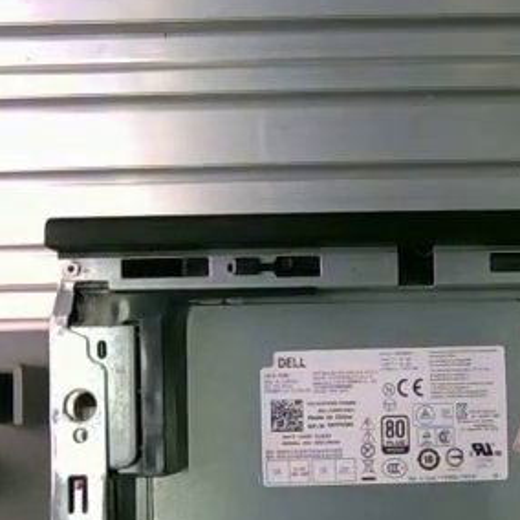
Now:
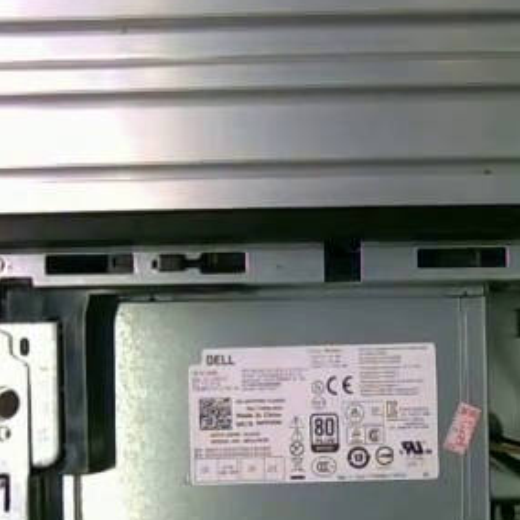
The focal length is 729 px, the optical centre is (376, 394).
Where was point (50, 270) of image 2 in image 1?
[126, 273]
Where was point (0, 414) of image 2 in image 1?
[78, 416]
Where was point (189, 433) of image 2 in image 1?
[261, 434]
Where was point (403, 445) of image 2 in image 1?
[473, 447]
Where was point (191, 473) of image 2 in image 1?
[263, 474]
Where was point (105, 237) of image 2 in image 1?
[180, 240]
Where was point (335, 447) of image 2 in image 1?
[406, 449]
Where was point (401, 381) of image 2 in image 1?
[471, 384]
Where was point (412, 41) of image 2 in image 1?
[453, 44]
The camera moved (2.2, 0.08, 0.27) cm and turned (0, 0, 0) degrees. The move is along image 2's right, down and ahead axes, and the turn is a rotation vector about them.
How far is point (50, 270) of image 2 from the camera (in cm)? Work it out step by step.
Match in image 1: (126, 273)
Lens distortion: small
Corrected for the turn = (126, 273) rotated by (0, 0, 0) degrees = (126, 273)
Parallax in x = 126 - 50 = 76 px
Pixels from centre = 126 - 376 = -250 px
Depth = (focal length * move right - pixels from centre * move ahead) / parallax = (729 * 2.2 - (-250) * 0.27) / 76 = (1603.8 - (-67.5)) / 76 = 1671.3 / 76 = 22.0 cm
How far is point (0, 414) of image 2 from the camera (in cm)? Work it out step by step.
Match in image 1: (78, 416)
Lens distortion: small
Corrected for the turn = (78, 416) rotated by (0, 0, 0) degrees = (78, 416)
Parallax in x = 78 - 0 = 78 px
Pixels from centre = 78 - 376 = -298 px
Depth = (focal length * move right - pixels from centre * move ahead) / parallax = (729 * 2.2 - (-298) * 0.27) / 78 = (1603.8 - (-80.46)) / 78 = 1684.26 / 78 = 21.6 cm
